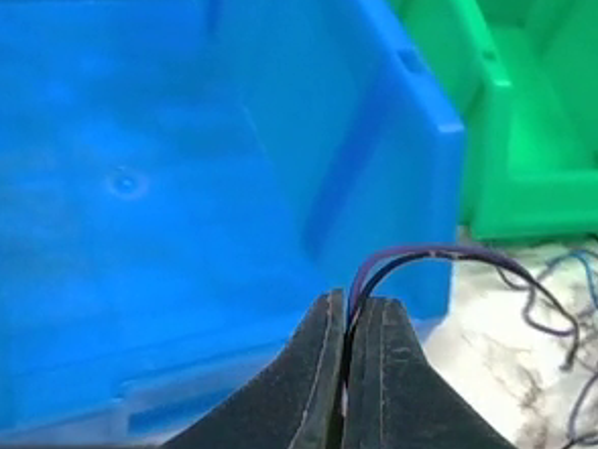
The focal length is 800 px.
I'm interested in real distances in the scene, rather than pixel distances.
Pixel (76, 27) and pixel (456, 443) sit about 34 cm from each other.
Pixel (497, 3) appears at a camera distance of 46 cm.
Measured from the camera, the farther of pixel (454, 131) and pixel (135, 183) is pixel (135, 183).
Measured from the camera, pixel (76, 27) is 38 cm away.
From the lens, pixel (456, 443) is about 8 cm away.
